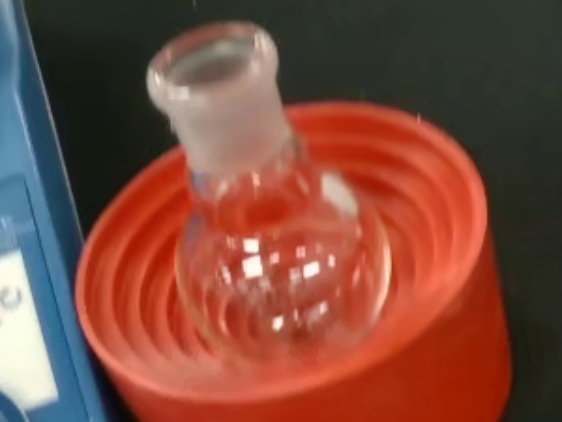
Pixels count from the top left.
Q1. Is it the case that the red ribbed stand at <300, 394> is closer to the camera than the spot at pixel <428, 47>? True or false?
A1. True

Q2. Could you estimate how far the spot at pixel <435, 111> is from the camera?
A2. 34.6 cm

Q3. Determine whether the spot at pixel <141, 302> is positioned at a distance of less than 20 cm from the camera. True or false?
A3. False

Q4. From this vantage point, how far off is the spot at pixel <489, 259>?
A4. 24.5 cm

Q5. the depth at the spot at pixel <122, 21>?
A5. 41.9 cm

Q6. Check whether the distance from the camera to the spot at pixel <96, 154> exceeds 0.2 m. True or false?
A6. True

